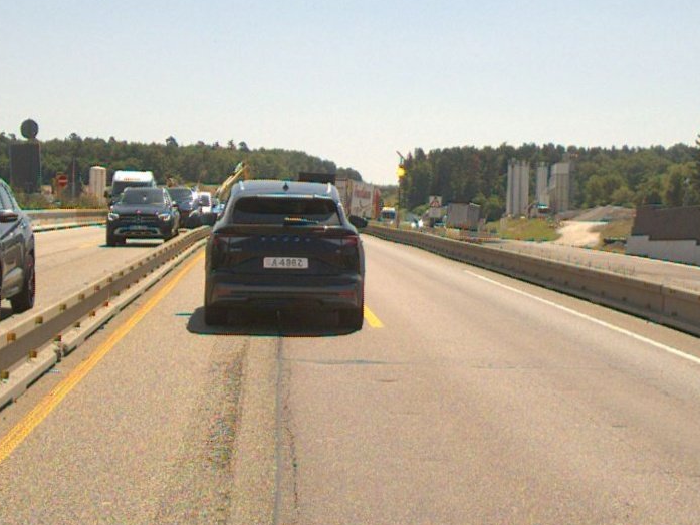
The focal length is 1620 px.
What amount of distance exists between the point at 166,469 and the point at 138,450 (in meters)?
0.70

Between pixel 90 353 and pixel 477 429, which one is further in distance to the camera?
pixel 90 353

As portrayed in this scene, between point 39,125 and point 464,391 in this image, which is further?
point 39,125

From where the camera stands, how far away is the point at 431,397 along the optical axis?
487 inches

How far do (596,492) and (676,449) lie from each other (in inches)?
71.0

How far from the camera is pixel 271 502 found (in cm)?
804

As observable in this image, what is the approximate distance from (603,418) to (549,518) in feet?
12.3

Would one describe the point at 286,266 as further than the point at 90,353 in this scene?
Yes

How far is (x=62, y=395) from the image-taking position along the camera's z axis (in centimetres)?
1202

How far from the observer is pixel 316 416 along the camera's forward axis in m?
11.1

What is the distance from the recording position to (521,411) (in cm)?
1169

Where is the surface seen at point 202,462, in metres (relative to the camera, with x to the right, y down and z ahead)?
(-0.83, 1.07, 9.15)

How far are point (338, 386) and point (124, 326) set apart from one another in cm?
572

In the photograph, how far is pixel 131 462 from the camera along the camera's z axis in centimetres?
916

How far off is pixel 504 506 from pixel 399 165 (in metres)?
62.0

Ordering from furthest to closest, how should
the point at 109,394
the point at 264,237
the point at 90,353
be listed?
the point at 264,237, the point at 90,353, the point at 109,394

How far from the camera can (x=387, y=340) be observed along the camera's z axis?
16871 millimetres

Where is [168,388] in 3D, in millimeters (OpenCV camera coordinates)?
(-1408, 928, 12544)

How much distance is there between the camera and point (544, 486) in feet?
28.3

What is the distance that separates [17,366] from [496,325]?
8.43 m

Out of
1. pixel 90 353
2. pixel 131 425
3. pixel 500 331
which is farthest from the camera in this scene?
pixel 500 331

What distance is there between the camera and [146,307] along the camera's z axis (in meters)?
20.6

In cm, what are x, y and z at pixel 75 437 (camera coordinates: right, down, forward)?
(-171, 104, 1011)
